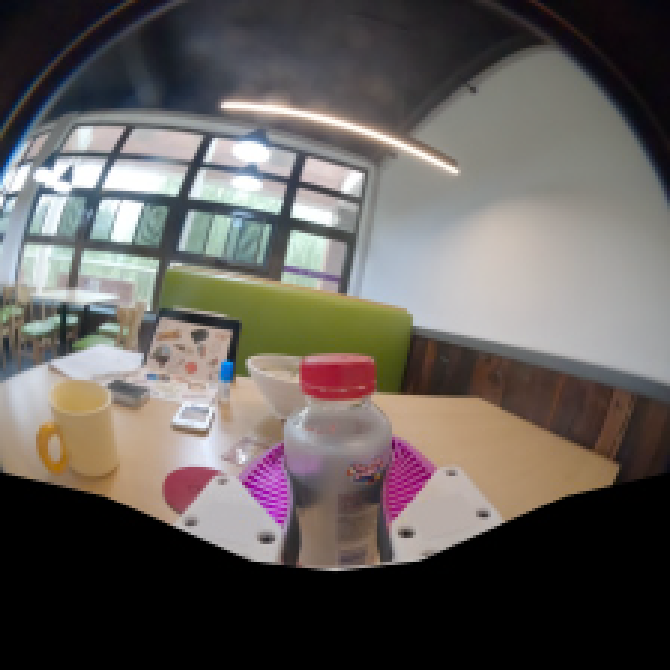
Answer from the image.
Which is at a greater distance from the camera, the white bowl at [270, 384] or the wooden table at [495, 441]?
The wooden table.
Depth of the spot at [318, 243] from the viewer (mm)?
3103mm.
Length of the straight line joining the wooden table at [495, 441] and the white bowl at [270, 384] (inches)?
19.5in.
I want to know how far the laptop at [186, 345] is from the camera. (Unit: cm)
56.9cm.
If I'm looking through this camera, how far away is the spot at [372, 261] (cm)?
279.7cm.
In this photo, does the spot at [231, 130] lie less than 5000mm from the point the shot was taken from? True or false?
True.
